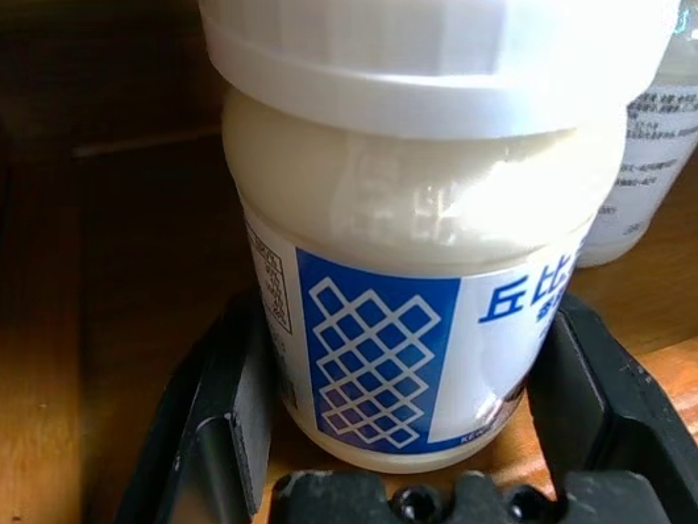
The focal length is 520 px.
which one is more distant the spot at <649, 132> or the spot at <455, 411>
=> spot at <649, 132>
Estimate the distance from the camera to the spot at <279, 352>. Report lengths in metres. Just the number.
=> 0.090
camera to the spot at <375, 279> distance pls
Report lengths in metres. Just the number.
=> 0.064
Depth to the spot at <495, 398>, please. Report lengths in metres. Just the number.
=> 0.086
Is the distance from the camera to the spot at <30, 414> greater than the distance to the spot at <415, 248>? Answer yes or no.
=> Yes
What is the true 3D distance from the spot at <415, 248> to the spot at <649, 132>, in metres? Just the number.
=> 0.098
